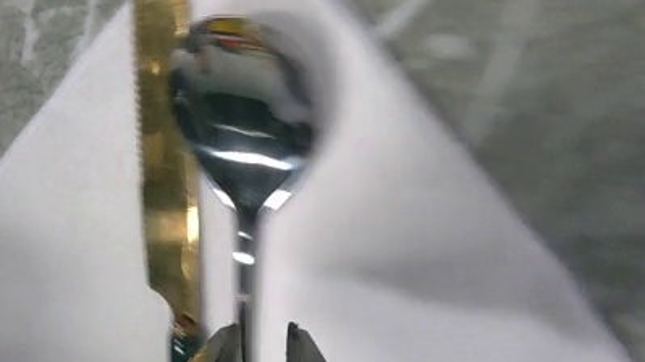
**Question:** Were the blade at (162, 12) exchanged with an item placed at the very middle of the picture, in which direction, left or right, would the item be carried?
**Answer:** left

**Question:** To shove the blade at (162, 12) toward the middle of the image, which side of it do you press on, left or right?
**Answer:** left

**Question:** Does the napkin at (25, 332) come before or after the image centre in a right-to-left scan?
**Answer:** after

